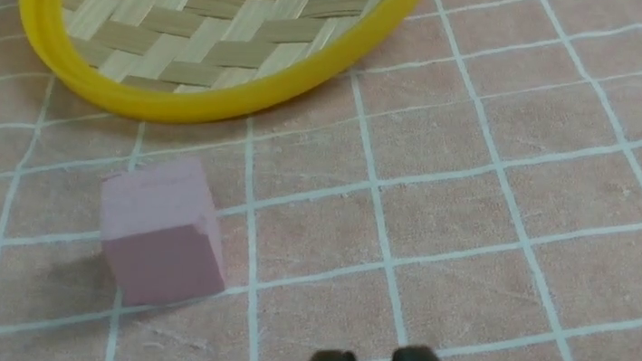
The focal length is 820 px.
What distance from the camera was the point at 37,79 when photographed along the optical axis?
0.403 meters

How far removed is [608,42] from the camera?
0.357 m

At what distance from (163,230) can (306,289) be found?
0.052 meters

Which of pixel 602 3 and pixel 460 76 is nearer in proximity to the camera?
pixel 460 76

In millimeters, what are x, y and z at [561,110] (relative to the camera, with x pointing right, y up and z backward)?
(96, 28, -328)

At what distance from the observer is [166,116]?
0.357 m

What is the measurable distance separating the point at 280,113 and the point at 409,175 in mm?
72

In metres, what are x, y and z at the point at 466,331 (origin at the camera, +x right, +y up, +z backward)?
(0.046, -0.047, -0.255)

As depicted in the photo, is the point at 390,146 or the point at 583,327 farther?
the point at 390,146

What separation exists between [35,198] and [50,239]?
2.7 centimetres

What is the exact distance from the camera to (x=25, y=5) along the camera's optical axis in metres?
0.418

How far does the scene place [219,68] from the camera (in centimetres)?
37.5

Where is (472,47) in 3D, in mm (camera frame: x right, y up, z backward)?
(68, 60, -371)

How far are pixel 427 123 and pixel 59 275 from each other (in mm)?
154

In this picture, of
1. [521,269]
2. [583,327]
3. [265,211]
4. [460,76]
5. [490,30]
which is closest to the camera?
[583,327]

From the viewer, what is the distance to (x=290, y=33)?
375 mm

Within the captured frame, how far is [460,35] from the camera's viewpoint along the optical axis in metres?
0.379

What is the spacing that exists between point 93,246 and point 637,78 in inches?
8.92

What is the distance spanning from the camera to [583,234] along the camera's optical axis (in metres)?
0.277

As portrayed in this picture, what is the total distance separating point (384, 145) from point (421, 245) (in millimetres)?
57

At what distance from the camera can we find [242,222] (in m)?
0.308

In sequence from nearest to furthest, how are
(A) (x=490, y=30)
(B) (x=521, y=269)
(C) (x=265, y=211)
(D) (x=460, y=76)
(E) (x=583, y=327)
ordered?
(E) (x=583, y=327) < (B) (x=521, y=269) < (C) (x=265, y=211) < (D) (x=460, y=76) < (A) (x=490, y=30)
